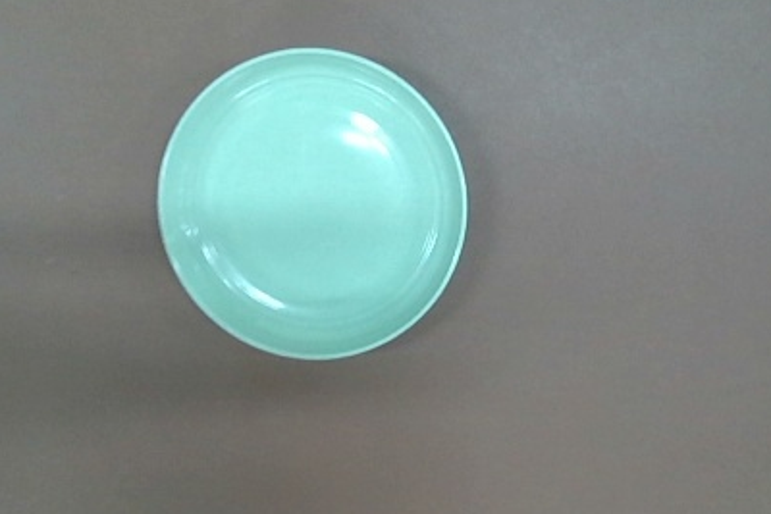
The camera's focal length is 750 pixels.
need width of the mint plate at pixel (315,203) -> 20.3 cm
For this image, determine the depth of the mint plate at pixel (315,203). -> 49.6 cm
